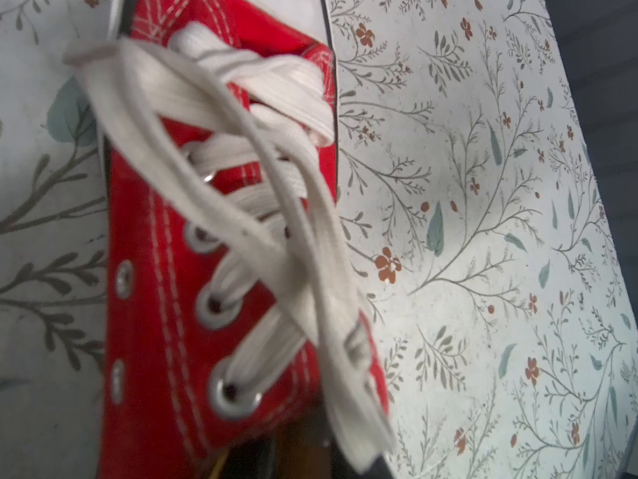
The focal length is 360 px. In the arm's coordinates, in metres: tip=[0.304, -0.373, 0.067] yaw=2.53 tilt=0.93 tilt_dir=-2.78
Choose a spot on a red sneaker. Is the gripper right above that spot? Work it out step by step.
Red sneaker: at (228, 143)
Where the gripper would land: (220, 370)
Error right in the picture: about -0.030 m (as if seen from straight overhead; perspective puts the point's pixel right of the landing spot)
Error up in the picture: about 0.056 m
Picture right, in the arm's axes = (cos(yaw), sin(yaw)) = (cos(2.53), sin(2.53)) = (-0.819, 0.574)
Picture up, in the arm's axes = (-sin(yaw), cos(yaw)) = (-0.574, -0.819)
Move = error right * picture right + error up * picture up = -0.030 * (-0.819, 0.574) + 0.056 * (-0.574, -0.819) = (-0.008, -0.063) m
Goal = tip + move = (0.304, -0.373) + (-0.008, -0.063) = (0.296, -0.436) m
Distance to move = sqrt((-0.008)^2 + (-0.063)^2) = 0.064 m
Lined up (within 0.02 m)? 0.064 >= 0.02, so no
